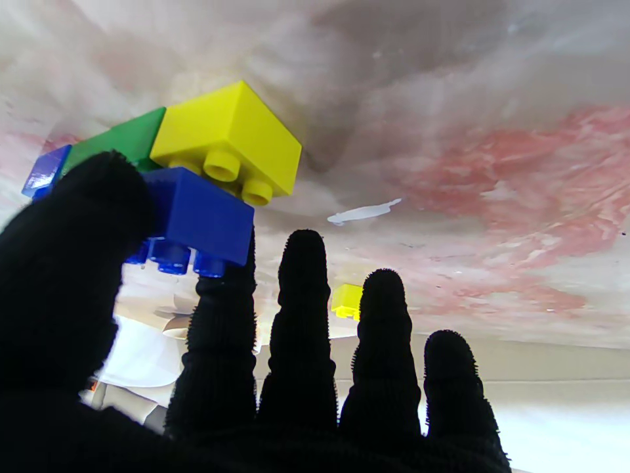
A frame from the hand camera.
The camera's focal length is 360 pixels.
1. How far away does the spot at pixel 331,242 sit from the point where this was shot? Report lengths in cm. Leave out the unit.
20.9
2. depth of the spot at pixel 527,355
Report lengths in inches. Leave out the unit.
15.6
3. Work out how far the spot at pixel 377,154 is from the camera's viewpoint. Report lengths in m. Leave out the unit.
0.123
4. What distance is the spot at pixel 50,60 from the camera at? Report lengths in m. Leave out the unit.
0.097
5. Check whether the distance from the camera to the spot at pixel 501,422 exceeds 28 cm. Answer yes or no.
Yes.
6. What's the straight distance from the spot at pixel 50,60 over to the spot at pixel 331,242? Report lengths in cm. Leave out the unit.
15.1
